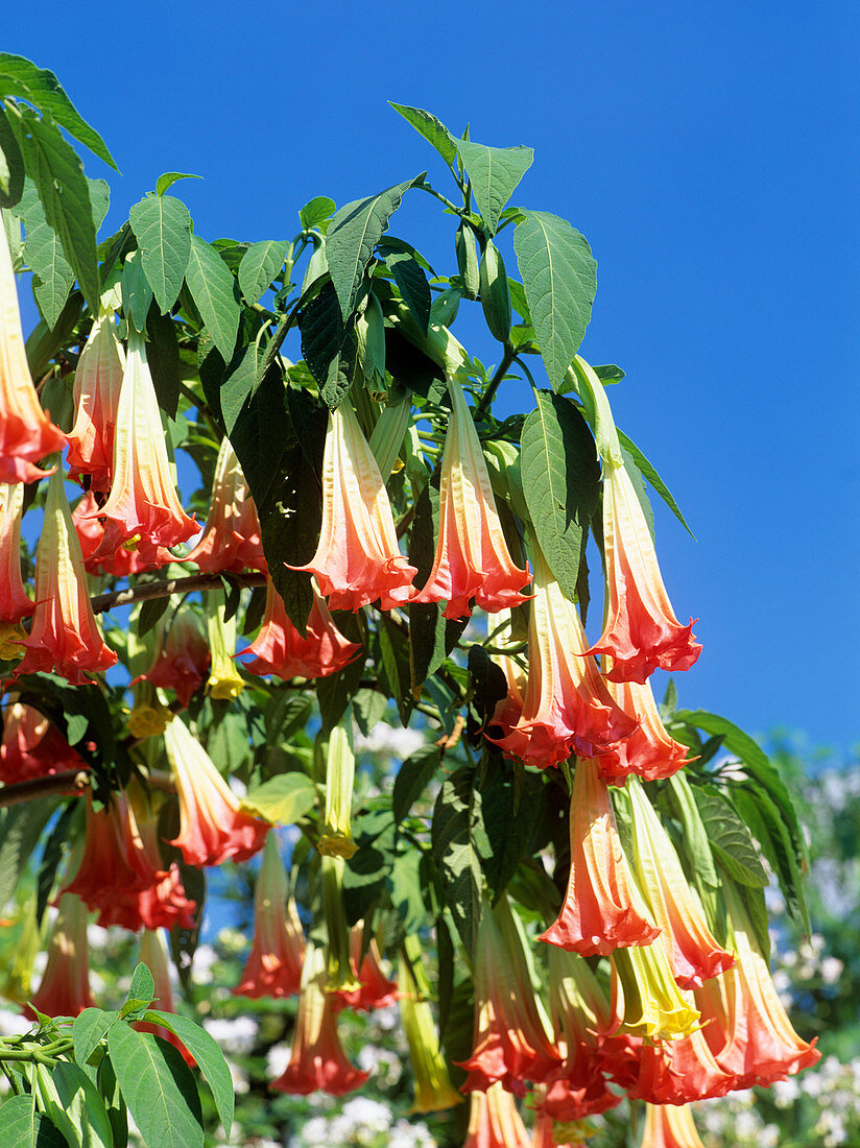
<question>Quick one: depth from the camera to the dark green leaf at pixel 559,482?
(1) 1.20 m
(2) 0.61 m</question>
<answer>1</answer>
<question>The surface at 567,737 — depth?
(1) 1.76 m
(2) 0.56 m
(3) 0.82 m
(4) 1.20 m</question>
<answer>4</answer>
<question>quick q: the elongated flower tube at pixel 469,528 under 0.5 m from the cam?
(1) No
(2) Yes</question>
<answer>1</answer>
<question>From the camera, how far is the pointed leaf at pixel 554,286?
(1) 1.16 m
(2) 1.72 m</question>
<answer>1</answer>
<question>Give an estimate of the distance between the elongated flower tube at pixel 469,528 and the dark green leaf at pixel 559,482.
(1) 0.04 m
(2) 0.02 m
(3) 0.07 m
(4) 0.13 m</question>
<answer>3</answer>
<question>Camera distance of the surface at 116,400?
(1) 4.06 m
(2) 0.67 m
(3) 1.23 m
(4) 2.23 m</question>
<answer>3</answer>
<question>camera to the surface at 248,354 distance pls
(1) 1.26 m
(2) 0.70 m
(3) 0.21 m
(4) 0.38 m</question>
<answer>1</answer>
